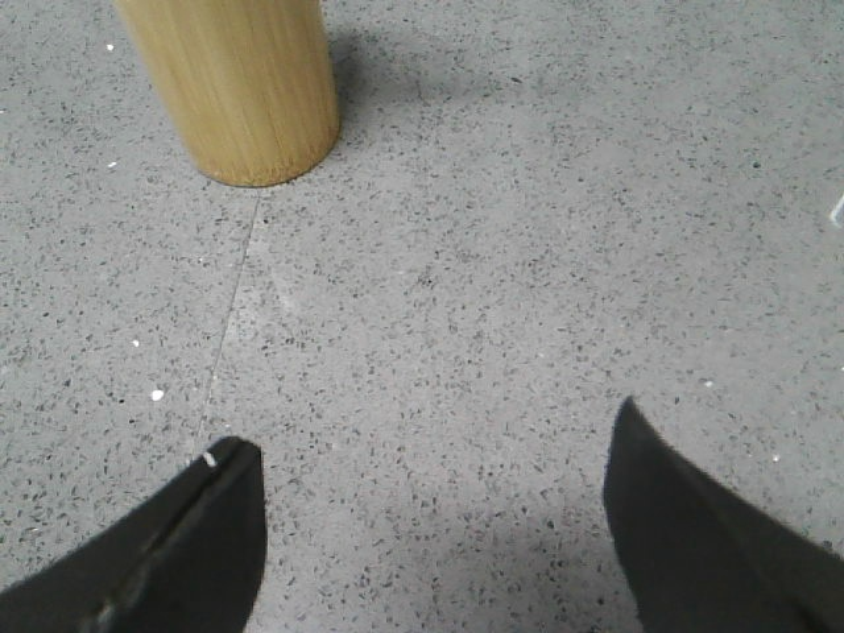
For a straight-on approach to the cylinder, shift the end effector 8 cm left and 7 cm up.
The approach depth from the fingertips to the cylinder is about 18 cm.
